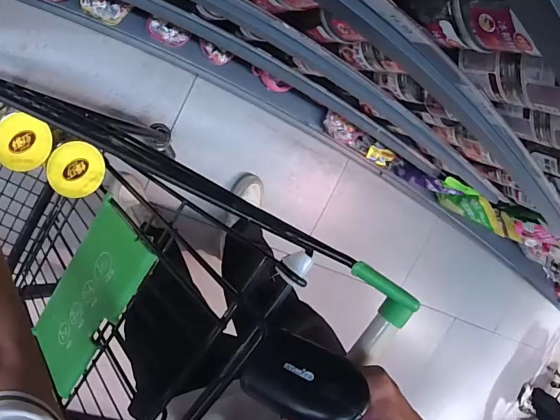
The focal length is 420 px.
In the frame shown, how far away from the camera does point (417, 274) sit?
1865 millimetres

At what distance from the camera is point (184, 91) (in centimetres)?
112.6

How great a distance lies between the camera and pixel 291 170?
55.67 inches

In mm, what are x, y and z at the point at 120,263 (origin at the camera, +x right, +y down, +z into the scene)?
(-201, 68, 504)

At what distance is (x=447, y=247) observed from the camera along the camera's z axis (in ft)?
6.146

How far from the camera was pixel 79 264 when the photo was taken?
565 millimetres

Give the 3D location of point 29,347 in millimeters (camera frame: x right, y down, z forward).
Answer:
(-214, 122, 306)

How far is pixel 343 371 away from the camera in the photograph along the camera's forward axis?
304mm

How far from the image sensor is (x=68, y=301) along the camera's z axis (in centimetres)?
54.5

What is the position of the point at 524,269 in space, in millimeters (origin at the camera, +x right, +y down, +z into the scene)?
(1567, 347, 2312)

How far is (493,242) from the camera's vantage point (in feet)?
6.566

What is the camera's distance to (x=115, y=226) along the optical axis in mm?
541
